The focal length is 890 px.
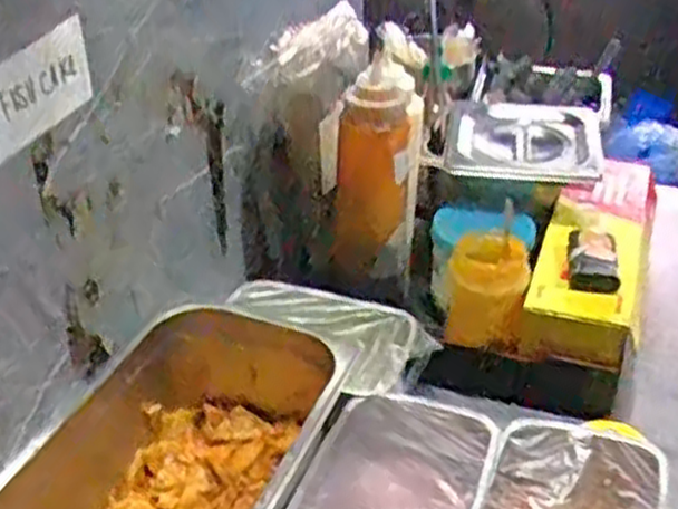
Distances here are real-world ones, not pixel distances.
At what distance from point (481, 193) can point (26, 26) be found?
0.492m

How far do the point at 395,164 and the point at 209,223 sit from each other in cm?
17.7

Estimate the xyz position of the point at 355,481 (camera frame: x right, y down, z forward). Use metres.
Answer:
(0.013, 0.175, 0.689)

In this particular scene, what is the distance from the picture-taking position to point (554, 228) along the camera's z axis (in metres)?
0.907

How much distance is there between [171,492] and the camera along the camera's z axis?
0.715 m

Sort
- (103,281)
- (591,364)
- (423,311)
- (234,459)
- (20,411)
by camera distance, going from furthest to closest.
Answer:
(423,311) → (591,364) → (234,459) → (103,281) → (20,411)

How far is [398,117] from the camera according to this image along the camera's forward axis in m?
0.781

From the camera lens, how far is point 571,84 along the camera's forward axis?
1.154m

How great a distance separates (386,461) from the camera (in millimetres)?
697

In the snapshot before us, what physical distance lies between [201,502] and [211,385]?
0.349 ft

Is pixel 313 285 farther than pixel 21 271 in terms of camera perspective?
Yes

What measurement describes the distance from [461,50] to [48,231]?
67.9 centimetres

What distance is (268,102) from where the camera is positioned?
2.735ft

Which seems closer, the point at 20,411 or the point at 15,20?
the point at 15,20

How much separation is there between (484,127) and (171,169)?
40.1cm

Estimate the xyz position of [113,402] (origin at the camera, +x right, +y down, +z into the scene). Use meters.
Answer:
(-0.172, 0.113, 0.690)

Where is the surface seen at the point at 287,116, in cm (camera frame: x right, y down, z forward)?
(-4.9, -13.1, 85.2)

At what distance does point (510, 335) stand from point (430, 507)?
0.744 feet

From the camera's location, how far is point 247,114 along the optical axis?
0.811m

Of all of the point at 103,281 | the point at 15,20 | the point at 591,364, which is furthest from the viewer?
the point at 591,364

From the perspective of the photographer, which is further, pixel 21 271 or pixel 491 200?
pixel 491 200

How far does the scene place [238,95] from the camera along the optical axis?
791 millimetres

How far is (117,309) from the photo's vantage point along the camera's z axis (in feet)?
2.216
